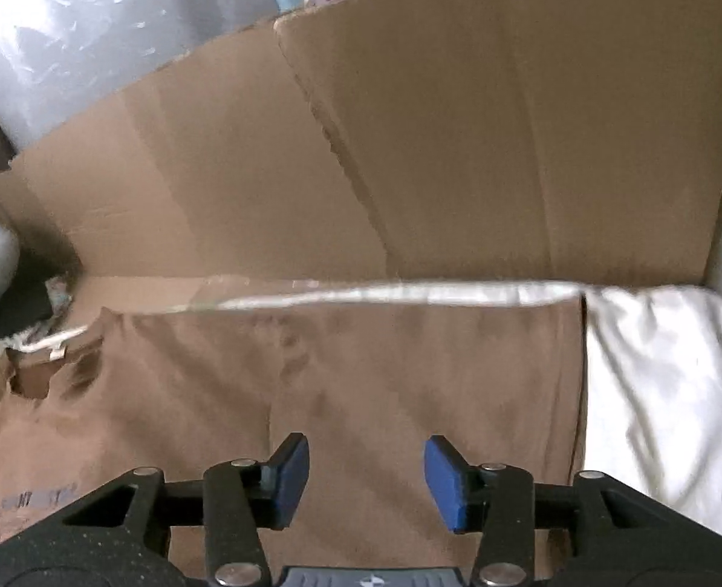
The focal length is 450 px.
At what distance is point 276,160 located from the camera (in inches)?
11.94

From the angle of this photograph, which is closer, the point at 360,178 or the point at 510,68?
the point at 510,68

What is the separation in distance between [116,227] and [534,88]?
463 millimetres

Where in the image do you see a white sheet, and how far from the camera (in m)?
[664,412], 0.171 m

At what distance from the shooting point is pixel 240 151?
313mm

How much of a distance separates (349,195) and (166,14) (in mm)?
247

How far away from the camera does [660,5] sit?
0.403 ft

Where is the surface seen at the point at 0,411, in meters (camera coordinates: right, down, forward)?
(-0.399, 0.117, 0.359)

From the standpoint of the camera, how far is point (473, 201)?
0.842 ft

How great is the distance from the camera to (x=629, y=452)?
15.8cm

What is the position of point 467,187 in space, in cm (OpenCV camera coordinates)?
(6.1, -6.2, 25.0)

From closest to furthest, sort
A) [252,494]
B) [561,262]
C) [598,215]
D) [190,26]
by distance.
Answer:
1. [252,494]
2. [598,215]
3. [561,262]
4. [190,26]

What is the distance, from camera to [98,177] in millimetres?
413

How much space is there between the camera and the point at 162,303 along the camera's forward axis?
1.454 ft

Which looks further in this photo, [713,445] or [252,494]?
[713,445]

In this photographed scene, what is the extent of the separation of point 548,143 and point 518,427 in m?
0.144

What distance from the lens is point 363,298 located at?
301 millimetres

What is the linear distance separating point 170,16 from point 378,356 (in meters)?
0.339
